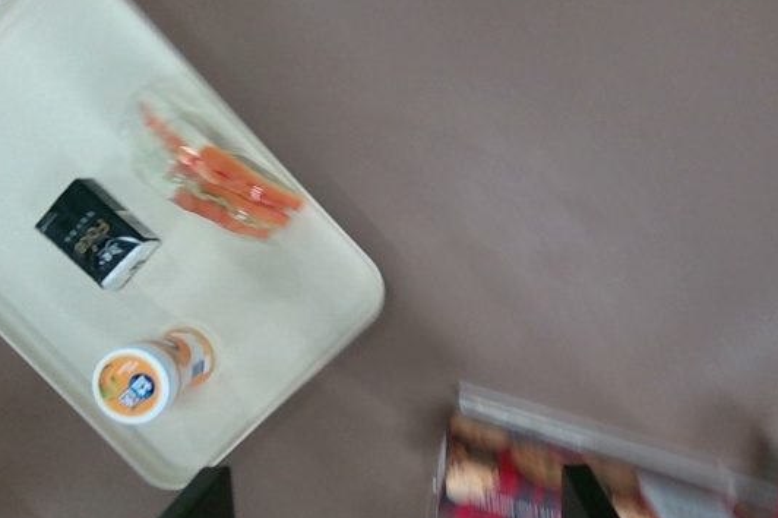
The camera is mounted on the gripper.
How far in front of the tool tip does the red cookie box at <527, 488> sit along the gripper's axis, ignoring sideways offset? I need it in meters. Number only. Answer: 0.197
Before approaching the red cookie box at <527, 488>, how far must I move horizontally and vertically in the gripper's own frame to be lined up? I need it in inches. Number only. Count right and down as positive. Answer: 2.6, 4.3
